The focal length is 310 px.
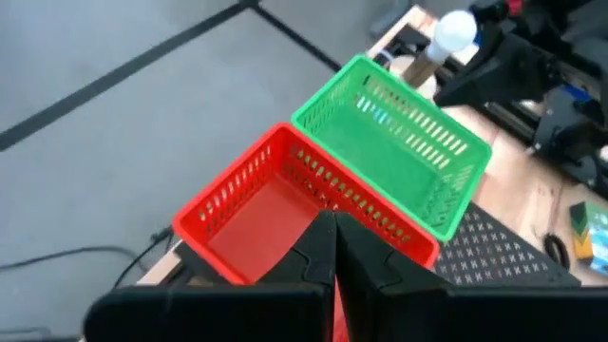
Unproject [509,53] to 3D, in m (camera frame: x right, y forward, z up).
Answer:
(0.162, 0.243, 0.096)

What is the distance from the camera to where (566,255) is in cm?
47.1

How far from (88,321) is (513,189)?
0.613 m

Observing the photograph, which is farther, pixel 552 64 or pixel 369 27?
pixel 369 27

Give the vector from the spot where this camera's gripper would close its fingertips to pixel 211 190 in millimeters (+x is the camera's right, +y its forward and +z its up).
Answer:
(-72, 91, 8)

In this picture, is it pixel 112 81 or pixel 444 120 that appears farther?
pixel 112 81

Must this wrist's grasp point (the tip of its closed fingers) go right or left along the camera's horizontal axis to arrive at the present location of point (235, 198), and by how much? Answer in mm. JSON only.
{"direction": "left", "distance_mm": 65}

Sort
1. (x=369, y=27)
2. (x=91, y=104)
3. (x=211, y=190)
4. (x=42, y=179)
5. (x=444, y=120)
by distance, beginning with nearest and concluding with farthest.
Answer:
1. (x=211, y=190)
2. (x=444, y=120)
3. (x=42, y=179)
4. (x=91, y=104)
5. (x=369, y=27)

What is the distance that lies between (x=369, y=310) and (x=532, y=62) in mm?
262

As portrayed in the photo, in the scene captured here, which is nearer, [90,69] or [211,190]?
[211,190]

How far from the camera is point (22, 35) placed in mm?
1409

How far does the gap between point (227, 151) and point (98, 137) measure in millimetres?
528

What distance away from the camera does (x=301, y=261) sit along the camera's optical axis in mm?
68

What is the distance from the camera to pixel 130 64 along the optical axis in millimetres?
1463

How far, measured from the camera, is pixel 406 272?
6.3 centimetres

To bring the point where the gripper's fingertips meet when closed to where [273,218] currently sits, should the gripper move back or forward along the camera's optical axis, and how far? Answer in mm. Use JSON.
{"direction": "forward", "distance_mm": 151}

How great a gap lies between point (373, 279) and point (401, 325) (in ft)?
0.043

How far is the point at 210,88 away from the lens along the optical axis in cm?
149.5

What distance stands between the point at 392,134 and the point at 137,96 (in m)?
1.410

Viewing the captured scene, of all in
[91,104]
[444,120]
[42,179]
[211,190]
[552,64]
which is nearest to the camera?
[211,190]

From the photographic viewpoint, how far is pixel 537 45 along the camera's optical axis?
0.244 metres

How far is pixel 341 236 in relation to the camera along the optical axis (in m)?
0.084

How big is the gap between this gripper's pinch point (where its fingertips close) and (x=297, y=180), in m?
0.165

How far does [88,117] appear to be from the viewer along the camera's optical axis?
129.8cm

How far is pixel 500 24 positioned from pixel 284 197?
0.247 m

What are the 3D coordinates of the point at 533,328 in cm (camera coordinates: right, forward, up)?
(2.7, 3.6, -1.8)

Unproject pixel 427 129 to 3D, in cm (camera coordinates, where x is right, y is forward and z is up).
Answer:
(11.6, 29.5, 4.2)
